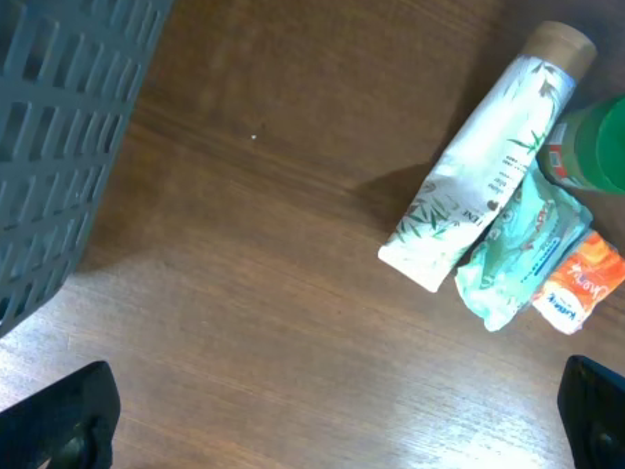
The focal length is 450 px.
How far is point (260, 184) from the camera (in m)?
0.359
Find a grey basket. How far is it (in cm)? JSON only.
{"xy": [26, 47], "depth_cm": 17.2}
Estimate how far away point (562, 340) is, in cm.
38.9
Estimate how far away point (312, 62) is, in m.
0.346
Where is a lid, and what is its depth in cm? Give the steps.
Position in the image: (559, 44)
Endpoints: (532, 32), (591, 63)
Size in the image = sqrt((591 - 532)^2 + (63 - 32)^2) = 67 px
True size: about 4.6 cm
Depth = focal length * true size / size in the image = 450 * 4.6 / 67 = 30.9 cm
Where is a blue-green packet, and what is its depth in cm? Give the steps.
Position in the image: (544, 220)
Endpoints: (470, 308), (564, 190)
Size in the image = sqrt((564 - 470)^2 + (308 - 190)^2) = 151 px
True size: about 11.9 cm
Depth = focal length * true size / size in the image = 450 * 11.9 / 151 = 35.5 cm
